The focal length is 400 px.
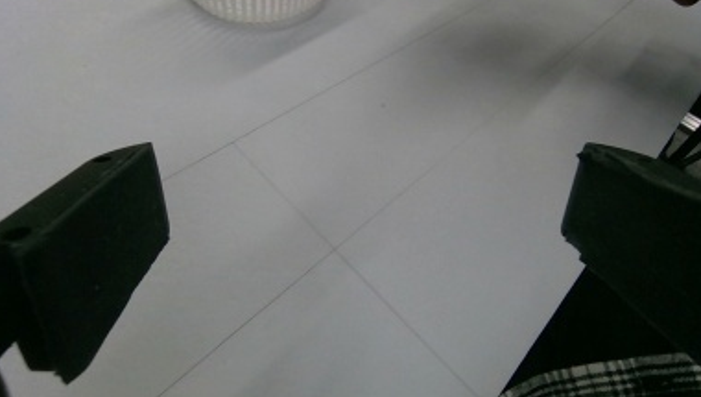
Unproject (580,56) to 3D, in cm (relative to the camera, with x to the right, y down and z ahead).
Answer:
(21.3, -13.2, 37.3)

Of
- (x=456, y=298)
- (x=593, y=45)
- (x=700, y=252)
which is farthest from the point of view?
(x=593, y=45)

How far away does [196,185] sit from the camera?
22.5cm

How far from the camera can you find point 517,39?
14.42 inches

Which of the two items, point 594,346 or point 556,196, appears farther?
point 556,196

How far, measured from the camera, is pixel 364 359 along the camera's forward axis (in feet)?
0.638

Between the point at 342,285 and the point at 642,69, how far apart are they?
1.213 ft

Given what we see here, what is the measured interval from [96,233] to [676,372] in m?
0.281

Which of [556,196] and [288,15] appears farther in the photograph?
[288,15]

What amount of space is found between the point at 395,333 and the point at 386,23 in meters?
0.258

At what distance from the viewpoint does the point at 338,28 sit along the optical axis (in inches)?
12.79

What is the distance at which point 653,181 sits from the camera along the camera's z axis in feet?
0.231

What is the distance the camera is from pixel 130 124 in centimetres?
23.7

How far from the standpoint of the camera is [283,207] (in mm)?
229

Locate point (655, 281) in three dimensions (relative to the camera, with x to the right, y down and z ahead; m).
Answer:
(0.053, 0.015, 0.071)

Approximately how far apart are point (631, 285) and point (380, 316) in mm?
143

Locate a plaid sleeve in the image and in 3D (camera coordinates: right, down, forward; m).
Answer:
[611,388], at (0.147, 0.108, 0.230)

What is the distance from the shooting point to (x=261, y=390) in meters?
0.178
